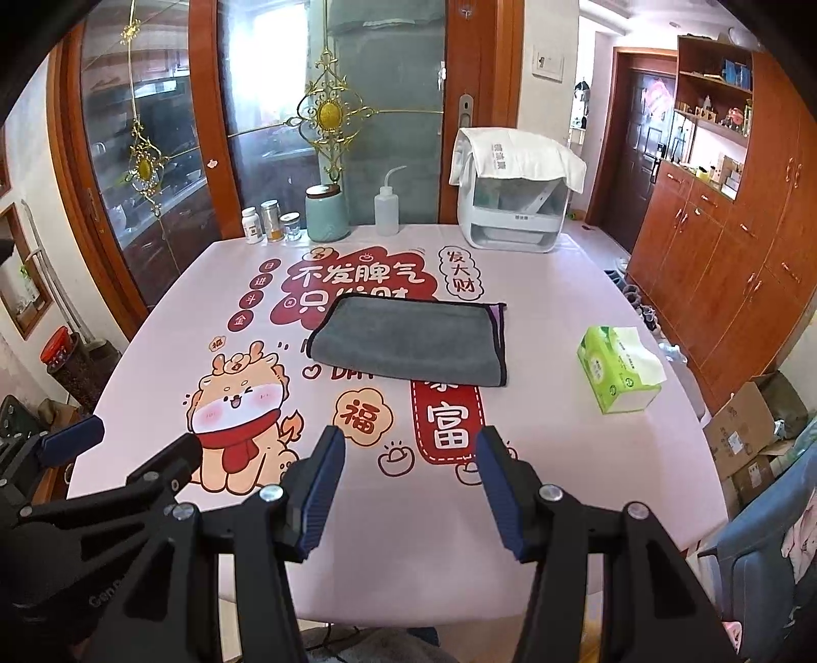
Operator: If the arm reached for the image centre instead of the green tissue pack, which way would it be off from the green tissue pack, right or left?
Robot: left
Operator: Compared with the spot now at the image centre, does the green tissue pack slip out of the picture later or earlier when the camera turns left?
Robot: earlier
